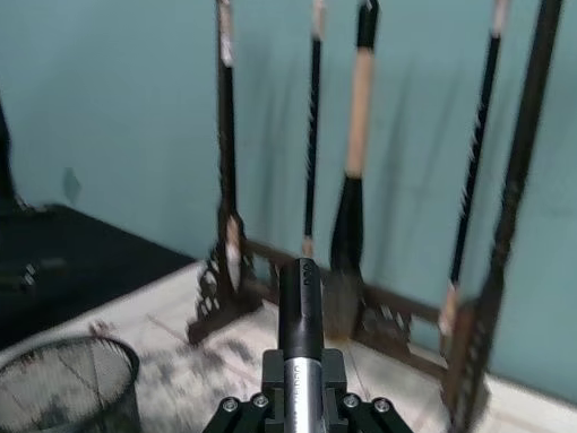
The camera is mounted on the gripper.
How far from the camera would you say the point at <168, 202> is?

Approximately 65.7cm

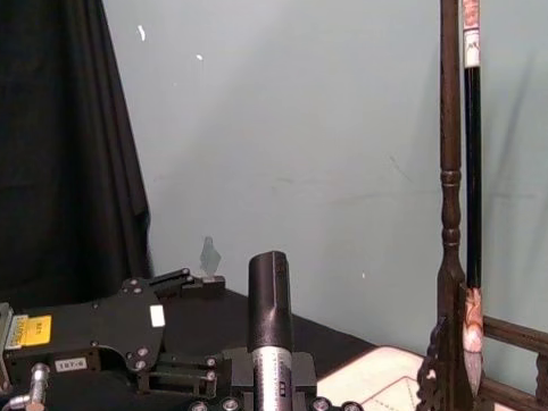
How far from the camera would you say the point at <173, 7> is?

Approximately 69.2cm

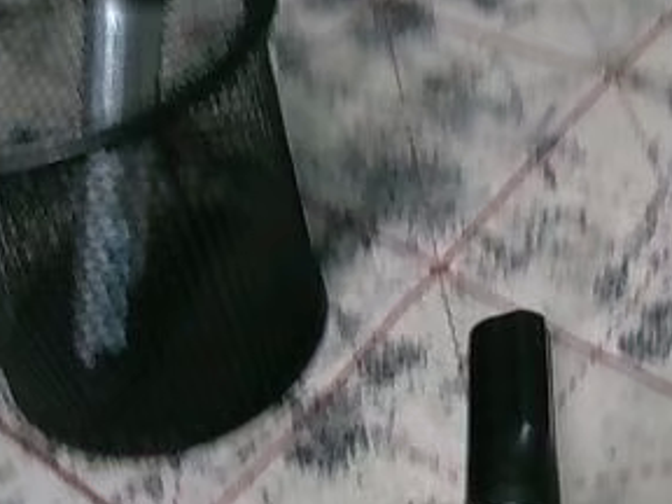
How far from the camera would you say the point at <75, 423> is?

Approximately 21.7cm

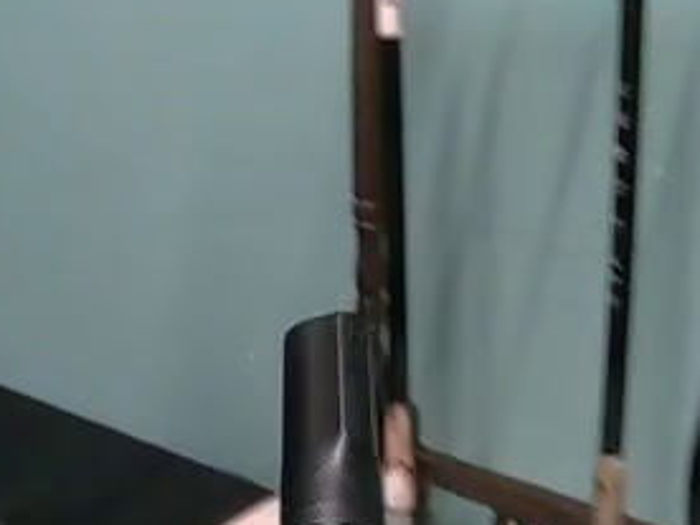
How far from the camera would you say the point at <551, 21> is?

Approximately 42.5cm

